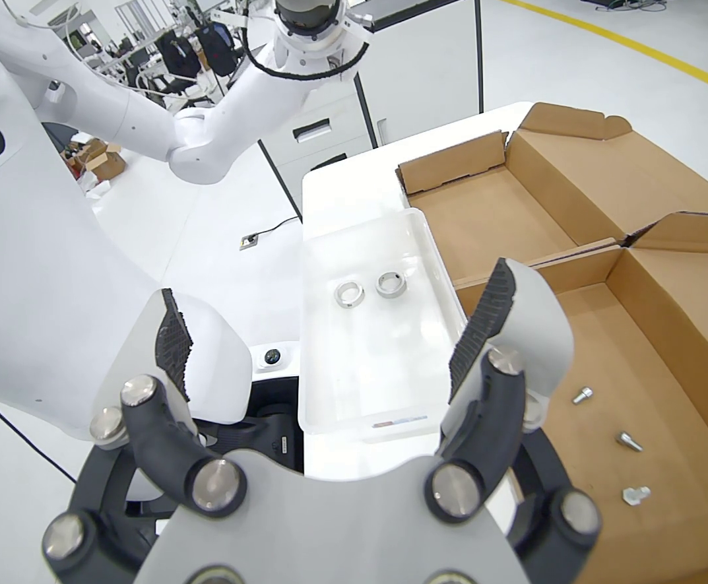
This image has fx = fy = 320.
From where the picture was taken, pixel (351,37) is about 0.33 meters away.
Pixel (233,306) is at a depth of 1.71 meters.
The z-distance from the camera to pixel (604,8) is 2.50 meters.
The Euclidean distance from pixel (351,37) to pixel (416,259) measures 0.32 meters.
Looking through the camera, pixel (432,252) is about 0.42 meters away.
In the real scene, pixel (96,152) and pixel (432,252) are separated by 4.98 meters, point to point.
